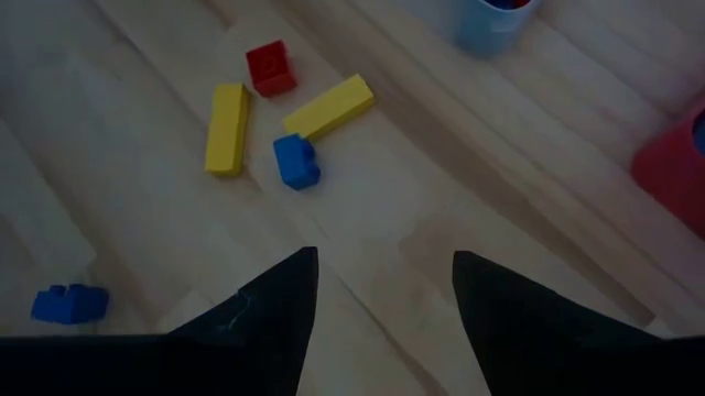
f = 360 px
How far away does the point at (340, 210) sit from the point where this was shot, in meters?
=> around 0.275 meters
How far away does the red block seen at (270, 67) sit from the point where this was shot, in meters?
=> around 0.281 meters
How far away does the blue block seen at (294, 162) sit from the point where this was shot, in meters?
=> around 0.252 meters
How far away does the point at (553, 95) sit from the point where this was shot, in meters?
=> around 0.270 meters
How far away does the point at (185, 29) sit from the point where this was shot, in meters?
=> around 0.324 meters
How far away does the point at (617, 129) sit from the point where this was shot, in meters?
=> around 0.259 meters
